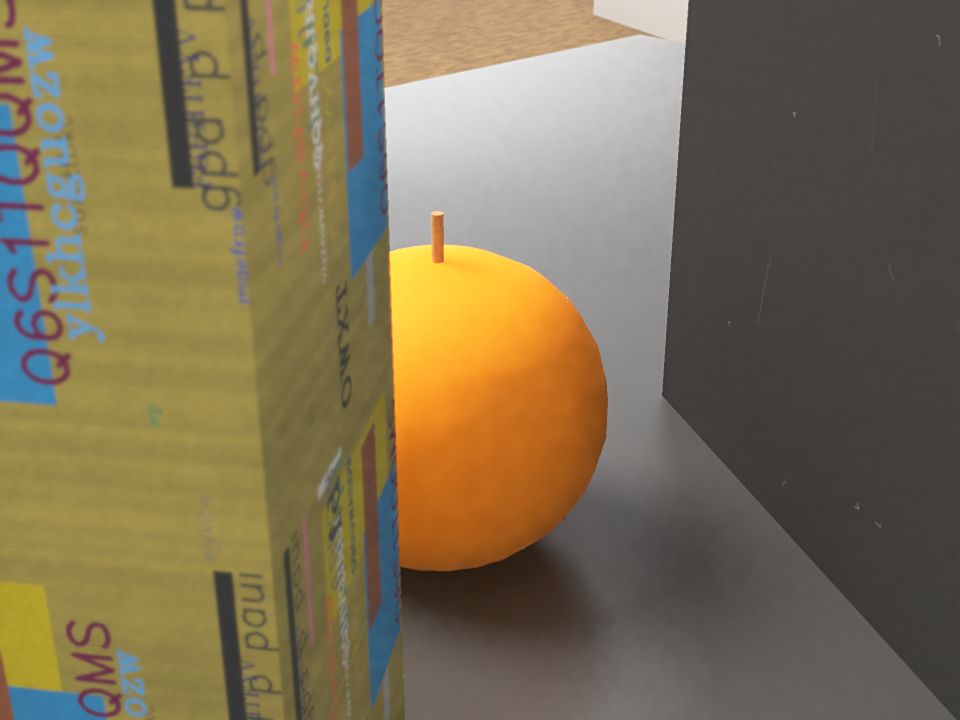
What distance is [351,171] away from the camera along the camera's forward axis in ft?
0.512

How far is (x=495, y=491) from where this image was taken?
247 millimetres

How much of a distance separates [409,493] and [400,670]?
44 millimetres

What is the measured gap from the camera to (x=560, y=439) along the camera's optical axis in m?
0.251

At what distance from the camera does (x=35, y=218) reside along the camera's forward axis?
12.1 cm

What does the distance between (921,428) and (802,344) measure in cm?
4.4

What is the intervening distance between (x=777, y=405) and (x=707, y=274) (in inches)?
1.67

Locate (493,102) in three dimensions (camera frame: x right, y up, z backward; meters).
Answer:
(0.007, 0.127, -0.640)

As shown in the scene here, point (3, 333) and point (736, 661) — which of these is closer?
point (3, 333)

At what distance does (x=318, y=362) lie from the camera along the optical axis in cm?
14.7

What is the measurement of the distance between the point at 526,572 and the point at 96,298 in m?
0.169

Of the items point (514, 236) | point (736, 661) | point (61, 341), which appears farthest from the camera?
point (514, 236)

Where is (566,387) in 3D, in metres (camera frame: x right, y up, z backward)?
(0.017, -0.005, -0.252)

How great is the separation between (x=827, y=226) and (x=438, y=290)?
3.10 inches

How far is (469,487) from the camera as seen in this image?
0.245m

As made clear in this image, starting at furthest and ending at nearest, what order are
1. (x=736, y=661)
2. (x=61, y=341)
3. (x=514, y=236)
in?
(x=514, y=236), (x=736, y=661), (x=61, y=341)

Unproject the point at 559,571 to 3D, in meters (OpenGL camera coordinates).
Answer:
(0.017, -0.045, -0.278)

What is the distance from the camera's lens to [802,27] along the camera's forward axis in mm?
259

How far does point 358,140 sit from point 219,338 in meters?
0.044

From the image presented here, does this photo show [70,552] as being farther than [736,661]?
No

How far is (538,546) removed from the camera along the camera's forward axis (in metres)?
0.287

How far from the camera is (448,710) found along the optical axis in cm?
23.8

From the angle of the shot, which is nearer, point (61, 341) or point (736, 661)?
point (61, 341)
